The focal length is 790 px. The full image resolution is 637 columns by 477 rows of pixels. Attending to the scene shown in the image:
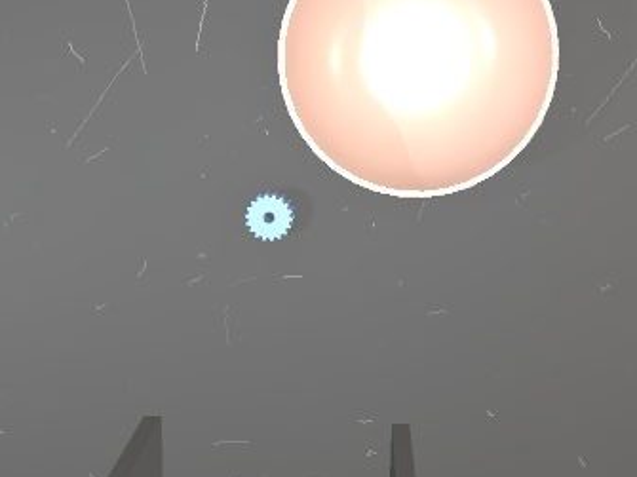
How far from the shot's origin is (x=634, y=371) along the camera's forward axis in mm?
468

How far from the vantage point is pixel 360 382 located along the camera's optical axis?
47.8 centimetres

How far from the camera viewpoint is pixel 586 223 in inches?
17.73

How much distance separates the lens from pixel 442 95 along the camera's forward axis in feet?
1.427

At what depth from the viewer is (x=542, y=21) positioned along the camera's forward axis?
38.9cm

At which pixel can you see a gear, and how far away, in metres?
(263, 221), 0.446 metres

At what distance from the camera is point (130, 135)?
0.453 metres

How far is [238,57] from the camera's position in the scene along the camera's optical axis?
44.0cm

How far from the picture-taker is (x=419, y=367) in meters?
0.474

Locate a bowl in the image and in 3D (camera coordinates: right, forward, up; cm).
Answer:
[419, 56], at (5.7, 43.1, 10.2)
